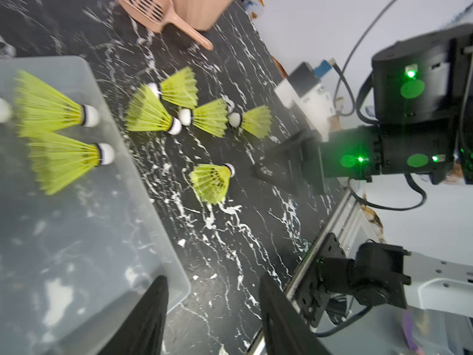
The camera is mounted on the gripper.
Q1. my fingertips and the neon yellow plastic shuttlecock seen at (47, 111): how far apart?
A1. I estimate 0.235 meters.

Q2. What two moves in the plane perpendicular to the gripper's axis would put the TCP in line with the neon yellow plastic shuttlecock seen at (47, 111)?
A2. Go 0.175 meters to the left and 0.049 meters up.

